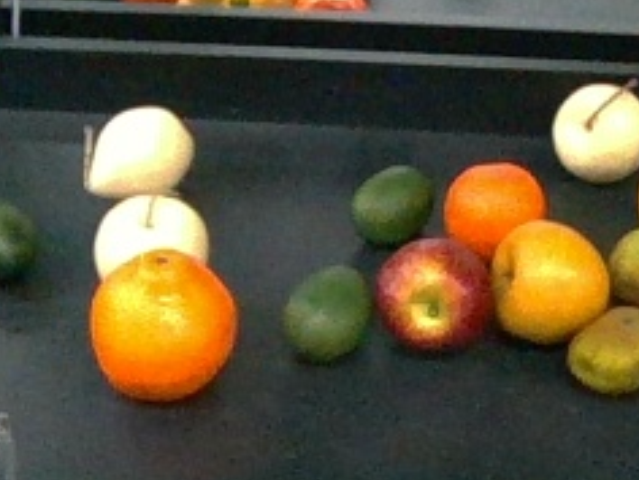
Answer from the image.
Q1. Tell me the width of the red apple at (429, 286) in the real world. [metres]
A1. 0.083 m

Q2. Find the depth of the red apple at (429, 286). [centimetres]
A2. 75.9 cm

